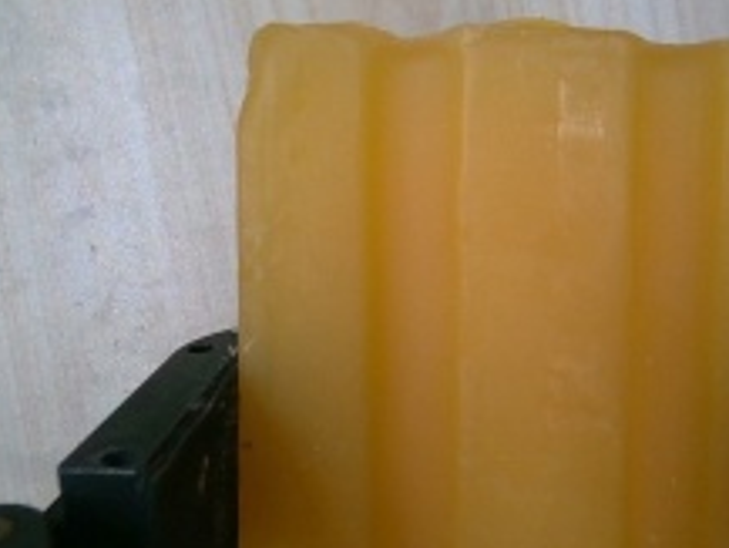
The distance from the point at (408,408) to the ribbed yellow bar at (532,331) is 1.6 centimetres.
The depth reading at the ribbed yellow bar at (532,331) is 7.4 centimetres.
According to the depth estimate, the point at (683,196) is 7.5 centimetres from the camera.
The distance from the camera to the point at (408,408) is 7.8 centimetres.
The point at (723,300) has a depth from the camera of 7.4 centimetres.
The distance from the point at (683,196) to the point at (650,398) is 2.2 centimetres.
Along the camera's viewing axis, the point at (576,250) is 7.4 centimetres out.
